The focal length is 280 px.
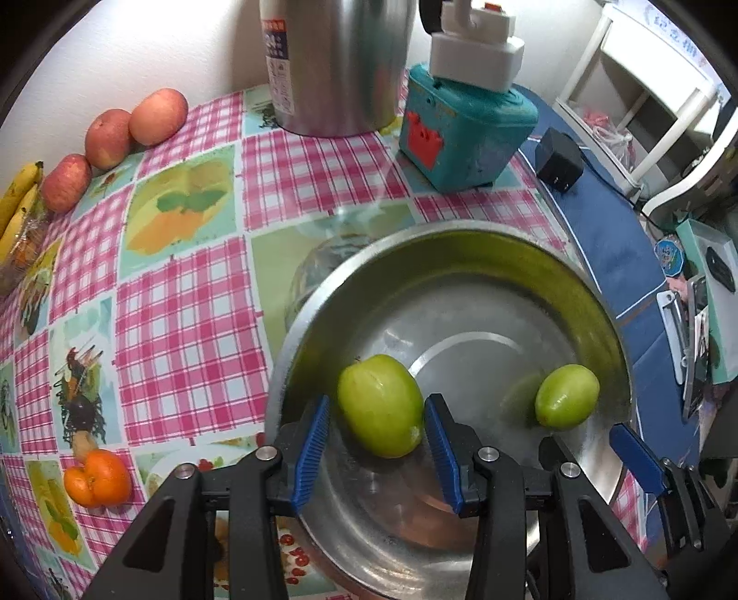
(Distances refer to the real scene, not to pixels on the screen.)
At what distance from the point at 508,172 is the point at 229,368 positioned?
0.28 meters

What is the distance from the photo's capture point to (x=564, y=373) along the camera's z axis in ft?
0.45

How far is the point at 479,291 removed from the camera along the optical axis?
0.17 meters

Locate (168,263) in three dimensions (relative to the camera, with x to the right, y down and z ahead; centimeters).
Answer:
(-15.1, -4.5, 16.5)

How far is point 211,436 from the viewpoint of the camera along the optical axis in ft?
0.46

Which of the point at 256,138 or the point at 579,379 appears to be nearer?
the point at 579,379

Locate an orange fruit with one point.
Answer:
(97, 480)

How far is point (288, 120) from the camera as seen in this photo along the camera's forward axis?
0.20 meters

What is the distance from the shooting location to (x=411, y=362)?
161 mm

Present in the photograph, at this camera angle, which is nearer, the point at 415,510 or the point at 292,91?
the point at 415,510

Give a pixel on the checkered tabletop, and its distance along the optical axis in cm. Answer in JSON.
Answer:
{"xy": [185, 323], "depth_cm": 15.5}

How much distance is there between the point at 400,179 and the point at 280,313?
0.448 feet

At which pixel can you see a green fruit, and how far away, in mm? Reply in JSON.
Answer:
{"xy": [381, 405], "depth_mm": 117}

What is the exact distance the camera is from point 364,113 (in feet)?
0.64

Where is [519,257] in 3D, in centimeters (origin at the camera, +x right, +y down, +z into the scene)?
(9.3, -4.3, 16.1)

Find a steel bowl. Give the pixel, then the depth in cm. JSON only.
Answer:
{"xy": [596, 299], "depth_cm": 15.0}

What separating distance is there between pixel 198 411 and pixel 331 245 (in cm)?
13.5

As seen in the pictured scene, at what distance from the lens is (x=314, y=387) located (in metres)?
0.14

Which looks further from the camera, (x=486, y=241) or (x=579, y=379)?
(x=486, y=241)

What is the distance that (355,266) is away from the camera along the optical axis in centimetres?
13.9

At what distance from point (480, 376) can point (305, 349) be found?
104 mm
